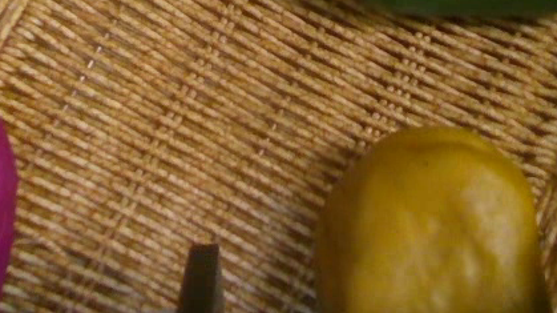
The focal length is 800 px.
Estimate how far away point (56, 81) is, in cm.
26.7
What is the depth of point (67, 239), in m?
0.256
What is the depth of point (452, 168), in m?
0.208
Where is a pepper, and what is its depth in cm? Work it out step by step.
Location: (431, 287)
Endpoints: (316, 267), (539, 251)
Size in pixels = √((539 − 316)² + (267 − 251)²) = 224 px
Real size ≈ 5.8 cm
Distance from the camera = focal length × real size ÷ size in pixels = 800 × 5.8 ÷ 224 = 20.7 cm
